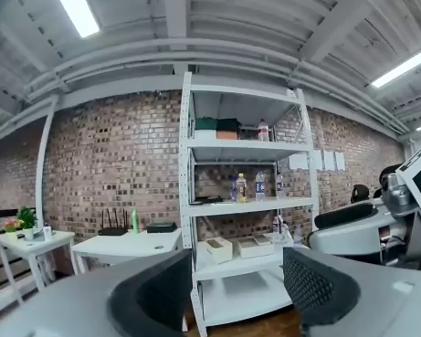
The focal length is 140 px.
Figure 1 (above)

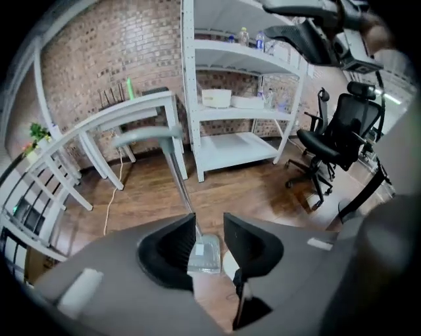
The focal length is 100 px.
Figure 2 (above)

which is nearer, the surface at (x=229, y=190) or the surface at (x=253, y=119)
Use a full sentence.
In this photo, of the surface at (x=229, y=190) and the surface at (x=253, y=119), the one closer to the camera is the surface at (x=229, y=190).

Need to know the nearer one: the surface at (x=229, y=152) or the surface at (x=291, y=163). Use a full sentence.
Out of the surface at (x=229, y=152) and the surface at (x=291, y=163), closest to the camera is the surface at (x=229, y=152).

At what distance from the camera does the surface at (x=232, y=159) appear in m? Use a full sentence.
The camera sees the surface at (x=232, y=159) at a depth of 0.92 m.

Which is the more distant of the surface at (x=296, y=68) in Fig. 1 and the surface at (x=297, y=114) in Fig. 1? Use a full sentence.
Comparing the surface at (x=296, y=68) in Fig. 1 with the surface at (x=297, y=114) in Fig. 1, the object at greater depth is the surface at (x=297, y=114) in Fig. 1.

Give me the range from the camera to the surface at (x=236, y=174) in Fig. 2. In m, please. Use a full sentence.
The estimated depth of the surface at (x=236, y=174) in Fig. 2 from the camera is 1.03 m.

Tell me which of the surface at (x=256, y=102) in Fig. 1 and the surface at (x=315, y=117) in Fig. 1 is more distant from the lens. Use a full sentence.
Seen from the camera, of the surface at (x=256, y=102) in Fig. 1 and the surface at (x=315, y=117) in Fig. 1 the further one is the surface at (x=315, y=117) in Fig. 1.

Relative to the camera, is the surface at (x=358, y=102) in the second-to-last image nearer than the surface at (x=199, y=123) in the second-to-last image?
no

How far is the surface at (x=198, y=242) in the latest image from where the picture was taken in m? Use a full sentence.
The distance from the camera to the surface at (x=198, y=242) in the latest image is 0.53 m.

